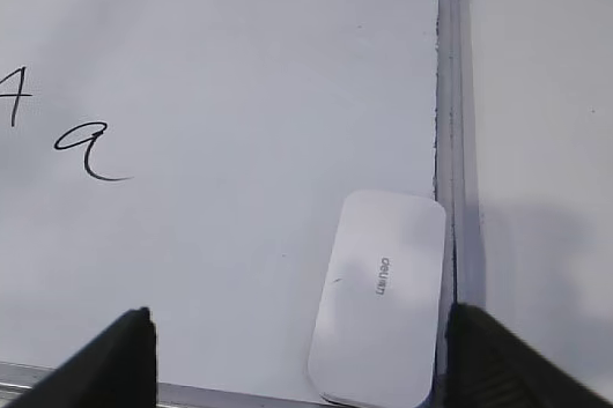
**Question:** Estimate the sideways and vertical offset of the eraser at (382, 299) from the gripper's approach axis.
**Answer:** Move the gripper 4.8 centimetres right and 9.0 centimetres down.

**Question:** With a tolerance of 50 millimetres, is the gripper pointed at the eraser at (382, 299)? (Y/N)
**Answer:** N

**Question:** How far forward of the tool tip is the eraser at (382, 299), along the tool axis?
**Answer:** 15.9 centimetres from the fingertips.

